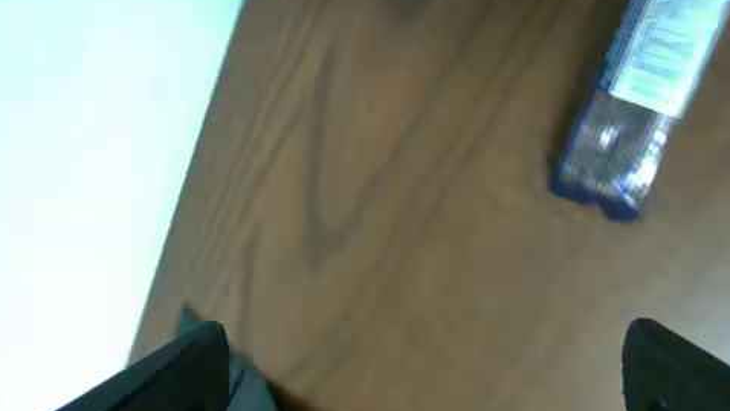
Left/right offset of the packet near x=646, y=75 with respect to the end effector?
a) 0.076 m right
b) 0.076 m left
a
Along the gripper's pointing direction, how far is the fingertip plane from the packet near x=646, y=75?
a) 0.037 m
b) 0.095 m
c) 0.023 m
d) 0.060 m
b
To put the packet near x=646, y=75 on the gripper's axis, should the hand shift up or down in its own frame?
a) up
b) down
a
